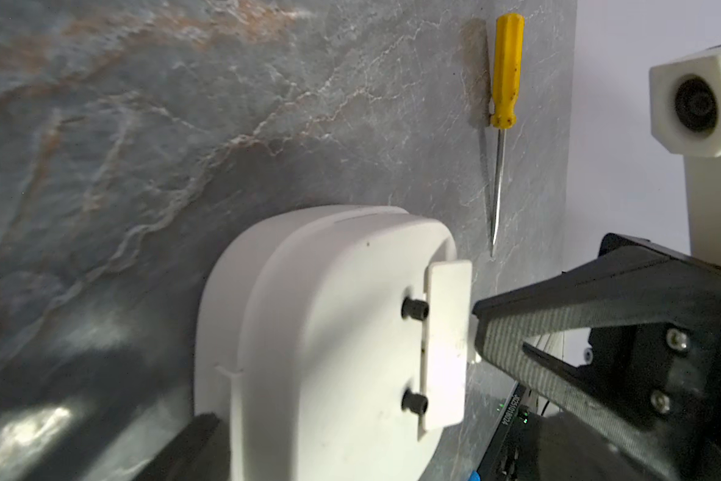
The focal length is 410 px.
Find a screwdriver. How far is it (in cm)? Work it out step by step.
Position in the image: (509, 25)
Edge pixels: (495, 248), (511, 13)
Span in pixels = √((511 − 495)² + (248 − 13)²) = 236 px
Real span ≈ 15.4 cm
Distance from the camera = focal length × real span / span in pixels = 410 × 15.4 / 236 = 26.8 cm
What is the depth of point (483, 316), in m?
0.130
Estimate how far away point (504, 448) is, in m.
0.367
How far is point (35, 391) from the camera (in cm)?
8.2
